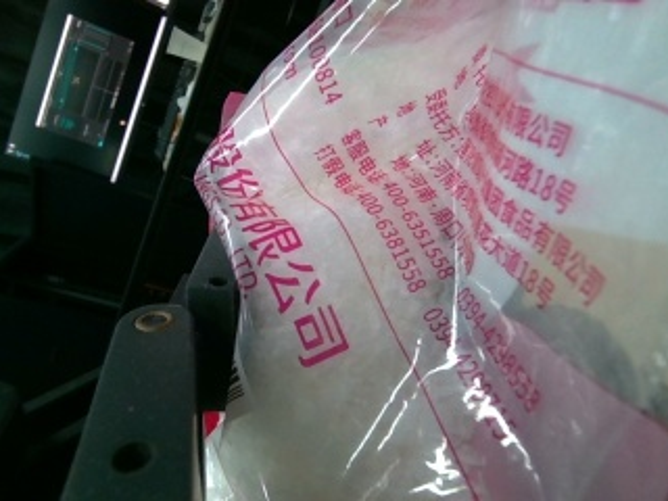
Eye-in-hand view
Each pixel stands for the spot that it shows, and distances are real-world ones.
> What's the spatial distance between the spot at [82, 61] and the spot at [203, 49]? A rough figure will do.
Approx. 0.4 metres.
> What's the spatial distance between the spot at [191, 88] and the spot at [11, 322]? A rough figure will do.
Approx. 0.9 metres.
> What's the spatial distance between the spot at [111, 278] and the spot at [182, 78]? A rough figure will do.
Approx. 0.7 metres.
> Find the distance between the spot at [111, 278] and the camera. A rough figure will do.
Approx. 1.5 metres.
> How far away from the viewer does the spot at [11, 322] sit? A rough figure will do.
Approx. 1.3 metres.
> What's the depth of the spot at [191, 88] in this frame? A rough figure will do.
Approx. 1.2 metres.
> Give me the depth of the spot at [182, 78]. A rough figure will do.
Approx. 1.3 metres.
